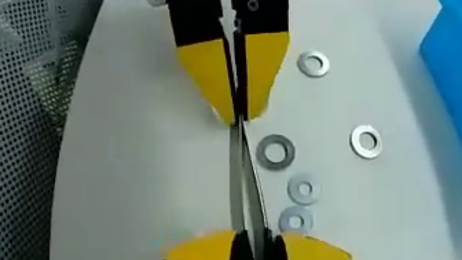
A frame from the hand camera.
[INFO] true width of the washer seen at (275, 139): 0.8 in
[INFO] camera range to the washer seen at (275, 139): 5.8 in
